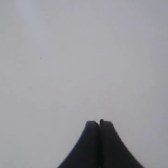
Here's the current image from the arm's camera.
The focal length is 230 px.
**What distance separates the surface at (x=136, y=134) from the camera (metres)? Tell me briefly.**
The surface at (x=136, y=134) has a depth from the camera of 0.488 metres.

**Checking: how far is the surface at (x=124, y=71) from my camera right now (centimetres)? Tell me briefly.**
Looking through the camera, the surface at (x=124, y=71) is about 57.8 centimetres away.

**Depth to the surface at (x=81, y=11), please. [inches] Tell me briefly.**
In this image, the depth of the surface at (x=81, y=11) is roughly 28.8 inches.

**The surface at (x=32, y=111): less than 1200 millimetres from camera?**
yep

